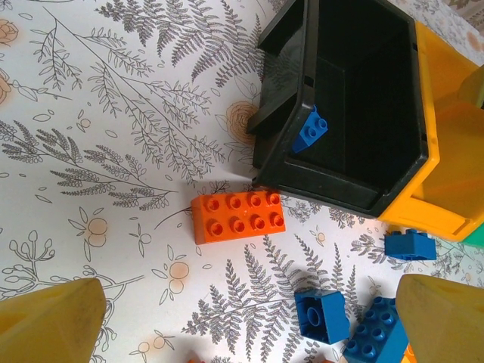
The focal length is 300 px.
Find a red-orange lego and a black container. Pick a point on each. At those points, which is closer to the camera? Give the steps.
Red-orange lego: at (224, 217), depth ≈ 19.7 cm
Black container: at (342, 56), depth ≈ 30.5 cm
Depths: 19.7 < 30.5
Closer: red-orange lego
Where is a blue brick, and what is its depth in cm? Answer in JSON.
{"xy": [321, 317], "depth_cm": 20.7}
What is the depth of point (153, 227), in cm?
19.3
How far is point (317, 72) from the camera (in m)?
0.304
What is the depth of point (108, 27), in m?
0.213
